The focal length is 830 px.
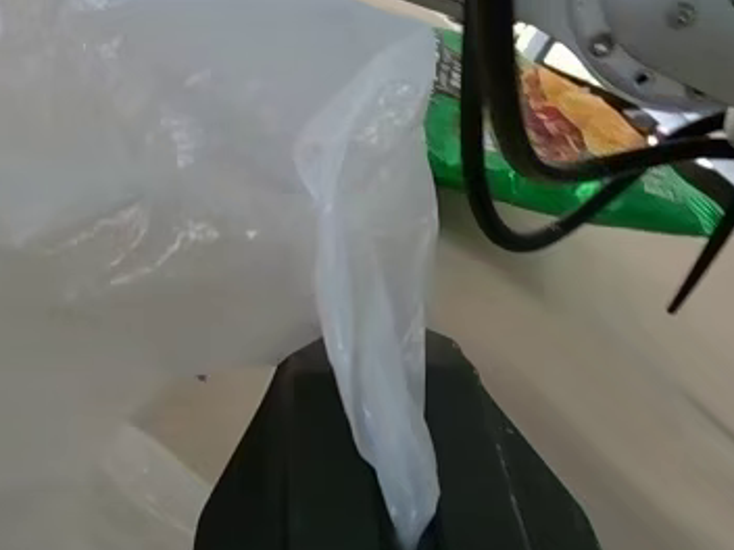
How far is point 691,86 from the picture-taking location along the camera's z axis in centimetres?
19.4

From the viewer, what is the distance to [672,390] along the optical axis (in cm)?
30.6

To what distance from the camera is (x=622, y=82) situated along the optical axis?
0.197 meters

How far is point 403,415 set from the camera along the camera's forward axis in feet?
0.224

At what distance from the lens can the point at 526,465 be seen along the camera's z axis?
68mm

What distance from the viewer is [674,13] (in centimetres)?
18.4

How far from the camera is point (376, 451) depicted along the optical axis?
66mm

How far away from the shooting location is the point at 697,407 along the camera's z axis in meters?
0.306

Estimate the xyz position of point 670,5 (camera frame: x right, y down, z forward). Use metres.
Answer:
(0.064, -0.058, 0.183)

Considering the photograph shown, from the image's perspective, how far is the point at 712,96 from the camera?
0.195 metres
